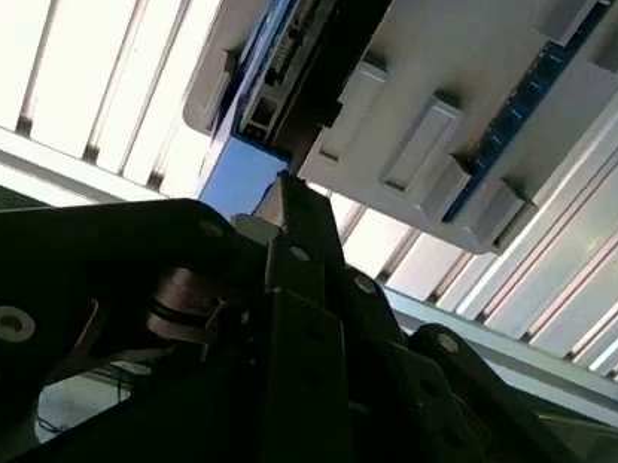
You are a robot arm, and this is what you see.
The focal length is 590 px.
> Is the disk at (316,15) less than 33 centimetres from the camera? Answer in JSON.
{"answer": true}
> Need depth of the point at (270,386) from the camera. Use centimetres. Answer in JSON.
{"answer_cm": 7.8}
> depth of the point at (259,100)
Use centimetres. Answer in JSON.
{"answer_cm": 17.2}
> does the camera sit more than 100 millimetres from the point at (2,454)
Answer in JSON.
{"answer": false}
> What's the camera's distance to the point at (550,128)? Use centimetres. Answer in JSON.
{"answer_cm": 34.2}
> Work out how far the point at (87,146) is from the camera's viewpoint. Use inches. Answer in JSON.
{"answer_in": 13.1}
